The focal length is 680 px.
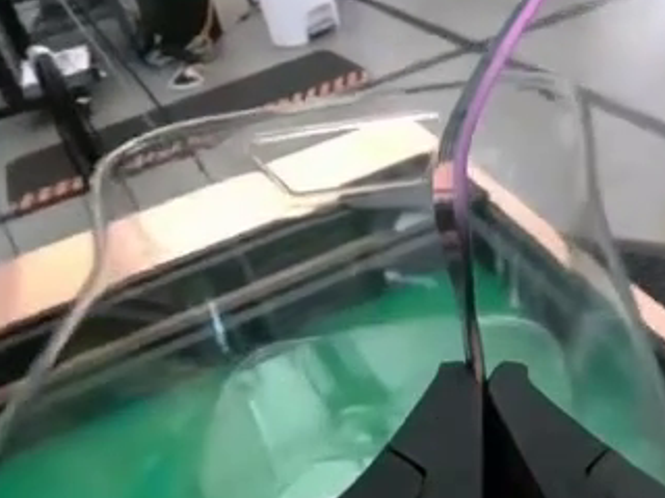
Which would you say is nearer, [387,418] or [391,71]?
[387,418]

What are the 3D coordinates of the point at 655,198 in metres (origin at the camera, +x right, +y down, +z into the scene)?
(0.867, -0.138, 1.720)

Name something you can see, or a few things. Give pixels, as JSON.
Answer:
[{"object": "clear plastic tub wall", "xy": [614, 360]}]

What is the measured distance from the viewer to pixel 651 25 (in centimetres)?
262.1

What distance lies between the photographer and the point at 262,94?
280.8cm

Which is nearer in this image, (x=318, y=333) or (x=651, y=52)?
(x=318, y=333)

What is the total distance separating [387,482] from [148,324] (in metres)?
0.28

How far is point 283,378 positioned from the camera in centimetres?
29.1

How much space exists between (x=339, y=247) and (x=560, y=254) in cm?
10.9

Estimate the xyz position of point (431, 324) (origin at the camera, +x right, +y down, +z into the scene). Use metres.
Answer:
(0.045, 0.034, 0.297)

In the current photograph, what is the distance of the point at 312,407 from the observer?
275 mm

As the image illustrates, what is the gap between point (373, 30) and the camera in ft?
10.52

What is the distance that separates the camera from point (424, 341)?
29.0 centimetres

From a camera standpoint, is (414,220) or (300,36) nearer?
(414,220)

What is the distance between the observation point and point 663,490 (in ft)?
0.20

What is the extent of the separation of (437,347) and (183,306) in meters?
0.13

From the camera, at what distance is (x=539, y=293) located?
28.7cm

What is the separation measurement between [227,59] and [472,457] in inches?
132.34
